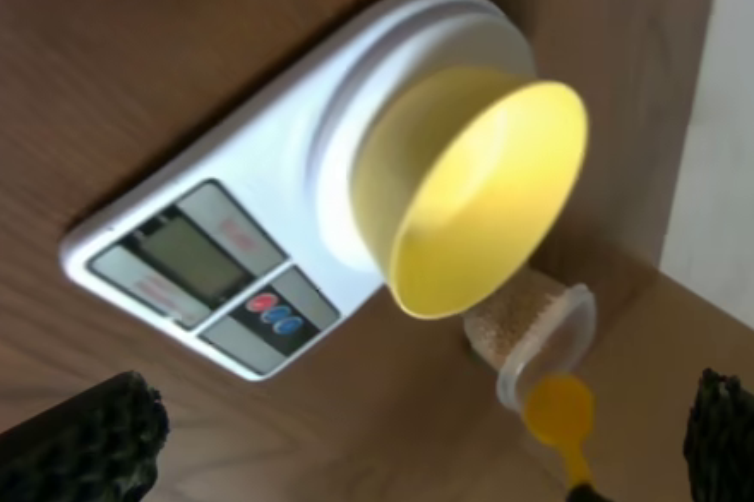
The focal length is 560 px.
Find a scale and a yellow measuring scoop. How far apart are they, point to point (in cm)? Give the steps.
Scale: pixel (225, 251), depth ≈ 23.4 cm
Yellow measuring scoop: pixel (559, 405), depth ≈ 50.2 cm
Difference across the image ≈ 25.5 cm
Depth difference = 50.2 - 23.4 = 26.8 cm
Total distance = √(difference across the image² + depth difference²) = √(25.5² + 26.8²) = 37.0 cm
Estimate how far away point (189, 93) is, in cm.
20.7
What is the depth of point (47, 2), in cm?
16.1
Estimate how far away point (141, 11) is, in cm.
18.0
